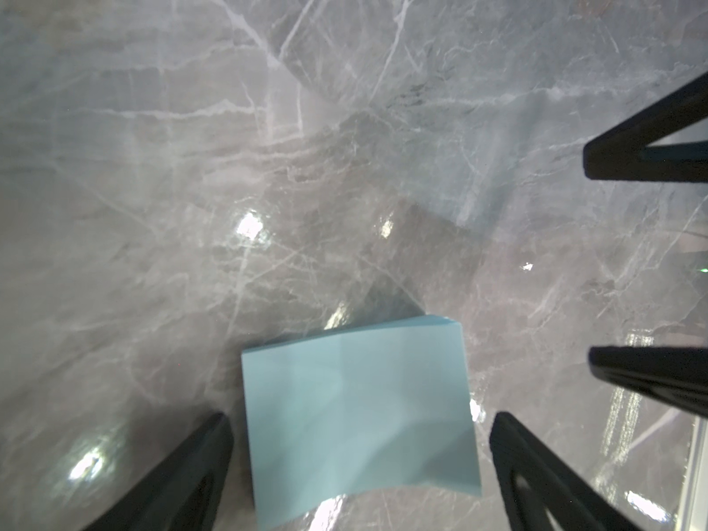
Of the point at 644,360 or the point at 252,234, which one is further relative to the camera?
the point at 252,234

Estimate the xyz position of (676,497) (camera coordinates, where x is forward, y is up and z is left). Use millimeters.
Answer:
(186, -139, -206)

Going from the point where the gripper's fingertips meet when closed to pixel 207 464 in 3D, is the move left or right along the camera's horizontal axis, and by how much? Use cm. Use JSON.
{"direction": "left", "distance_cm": 4.1}

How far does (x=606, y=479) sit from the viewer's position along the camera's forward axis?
0.16m

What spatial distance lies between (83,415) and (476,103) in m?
0.20

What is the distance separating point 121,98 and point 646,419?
304mm

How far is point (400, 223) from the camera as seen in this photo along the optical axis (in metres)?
0.13

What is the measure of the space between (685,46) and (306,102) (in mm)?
331

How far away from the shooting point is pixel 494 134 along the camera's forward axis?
153mm

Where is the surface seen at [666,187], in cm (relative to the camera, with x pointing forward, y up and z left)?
(20.8, 5.3, -22.7)

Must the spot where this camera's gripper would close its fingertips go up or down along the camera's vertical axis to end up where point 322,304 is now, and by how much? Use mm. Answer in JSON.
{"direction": "up", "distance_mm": 35}

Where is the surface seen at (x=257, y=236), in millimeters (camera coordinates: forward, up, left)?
(109, 10, 35)

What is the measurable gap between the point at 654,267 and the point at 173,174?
0.28 metres

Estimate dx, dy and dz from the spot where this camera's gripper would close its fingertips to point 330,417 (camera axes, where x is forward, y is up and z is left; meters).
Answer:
(0.009, -0.001, 0.011)

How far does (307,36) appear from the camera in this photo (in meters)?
0.12

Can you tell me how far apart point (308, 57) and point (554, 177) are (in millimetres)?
145

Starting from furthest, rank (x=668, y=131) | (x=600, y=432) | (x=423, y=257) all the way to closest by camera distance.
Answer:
(x=600, y=432)
(x=423, y=257)
(x=668, y=131)

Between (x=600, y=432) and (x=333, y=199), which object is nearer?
(x=333, y=199)

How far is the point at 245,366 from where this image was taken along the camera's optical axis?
9.7 centimetres

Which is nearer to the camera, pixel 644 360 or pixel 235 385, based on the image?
pixel 644 360

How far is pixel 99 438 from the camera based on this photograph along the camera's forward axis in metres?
0.09

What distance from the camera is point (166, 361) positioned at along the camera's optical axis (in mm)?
97

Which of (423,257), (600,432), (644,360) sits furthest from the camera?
(600,432)

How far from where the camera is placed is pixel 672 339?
0.20 m

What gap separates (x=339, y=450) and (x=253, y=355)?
1.70 inches

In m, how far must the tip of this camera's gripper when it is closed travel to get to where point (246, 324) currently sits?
0.05

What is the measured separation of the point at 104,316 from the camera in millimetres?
92
